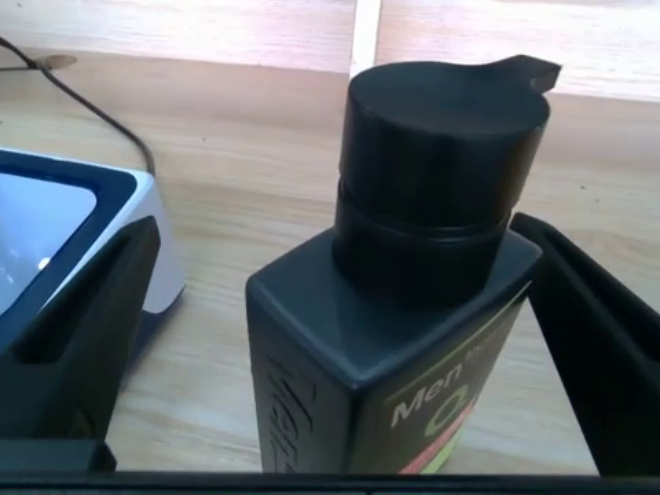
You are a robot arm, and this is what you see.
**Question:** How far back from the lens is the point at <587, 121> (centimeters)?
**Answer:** 36.3 centimeters

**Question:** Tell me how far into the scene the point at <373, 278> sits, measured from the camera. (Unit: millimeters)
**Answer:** 77 millimeters

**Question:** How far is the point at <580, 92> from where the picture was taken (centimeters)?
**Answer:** 39.8 centimeters

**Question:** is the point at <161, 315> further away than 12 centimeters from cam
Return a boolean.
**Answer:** true

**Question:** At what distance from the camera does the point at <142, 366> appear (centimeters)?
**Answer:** 18.4 centimeters

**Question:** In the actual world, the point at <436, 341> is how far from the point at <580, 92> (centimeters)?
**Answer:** 40.5 centimeters

